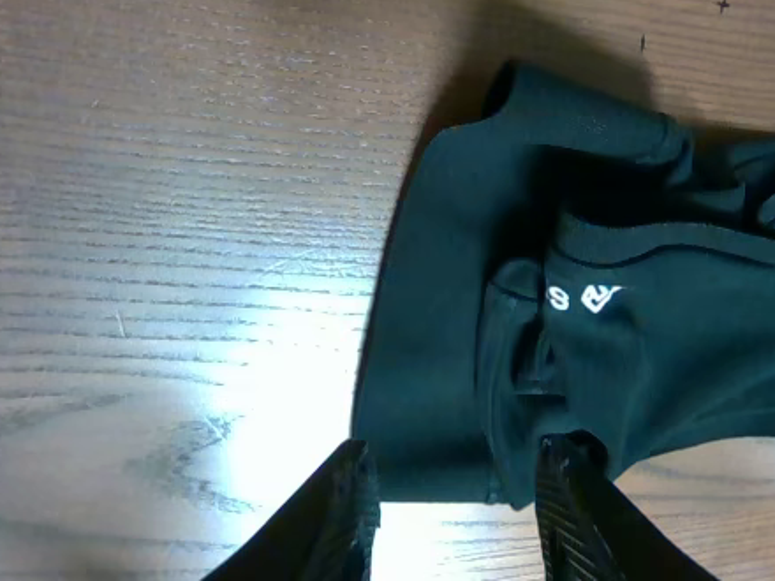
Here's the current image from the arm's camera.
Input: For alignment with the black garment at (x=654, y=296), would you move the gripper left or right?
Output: right
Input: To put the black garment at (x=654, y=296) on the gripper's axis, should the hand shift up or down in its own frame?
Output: down
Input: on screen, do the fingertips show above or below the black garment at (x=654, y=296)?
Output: below
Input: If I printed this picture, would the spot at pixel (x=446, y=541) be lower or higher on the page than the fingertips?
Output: lower
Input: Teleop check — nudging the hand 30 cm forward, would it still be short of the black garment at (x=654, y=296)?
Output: no
